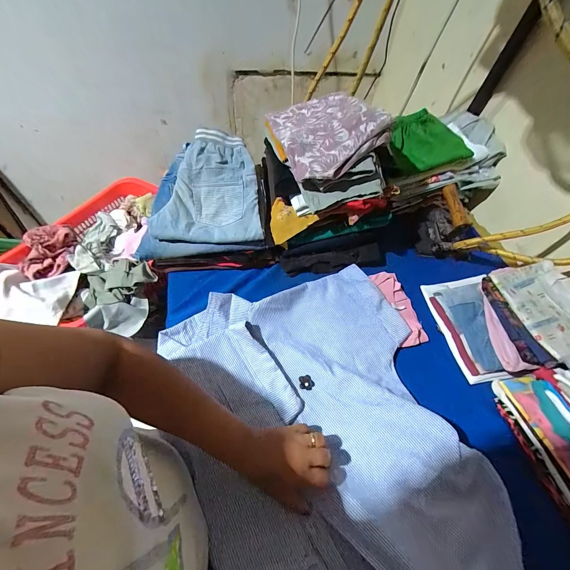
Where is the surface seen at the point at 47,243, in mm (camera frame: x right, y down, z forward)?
(-850, -150, 978)

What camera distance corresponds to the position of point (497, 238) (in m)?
0.555

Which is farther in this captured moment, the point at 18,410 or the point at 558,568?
the point at 558,568

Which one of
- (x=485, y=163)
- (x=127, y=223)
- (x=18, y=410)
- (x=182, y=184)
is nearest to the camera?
(x=18, y=410)

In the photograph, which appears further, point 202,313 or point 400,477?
point 202,313

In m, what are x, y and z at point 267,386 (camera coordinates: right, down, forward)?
(-0.029, 0.173, 0.463)

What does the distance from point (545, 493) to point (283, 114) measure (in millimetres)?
814

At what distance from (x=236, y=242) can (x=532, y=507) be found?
0.637 metres

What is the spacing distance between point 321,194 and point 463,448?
0.457 metres

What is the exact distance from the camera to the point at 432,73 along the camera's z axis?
835 millimetres

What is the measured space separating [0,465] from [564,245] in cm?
89.7

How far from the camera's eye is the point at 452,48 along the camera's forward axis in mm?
792

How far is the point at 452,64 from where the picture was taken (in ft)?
2.719

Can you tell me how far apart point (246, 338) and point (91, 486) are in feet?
1.045

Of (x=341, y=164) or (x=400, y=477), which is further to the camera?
(x=341, y=164)

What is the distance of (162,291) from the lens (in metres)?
1.121

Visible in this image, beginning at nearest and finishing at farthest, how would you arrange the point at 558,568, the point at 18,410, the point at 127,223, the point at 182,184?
the point at 18,410 < the point at 558,568 < the point at 182,184 < the point at 127,223

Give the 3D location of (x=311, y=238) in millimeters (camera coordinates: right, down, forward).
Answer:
(56, -97, 571)

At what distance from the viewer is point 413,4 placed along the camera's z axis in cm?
61.5

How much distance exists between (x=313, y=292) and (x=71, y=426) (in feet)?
1.432

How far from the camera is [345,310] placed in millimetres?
549

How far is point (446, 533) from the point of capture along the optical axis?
34.7cm

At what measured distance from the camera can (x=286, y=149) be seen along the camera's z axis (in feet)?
1.647
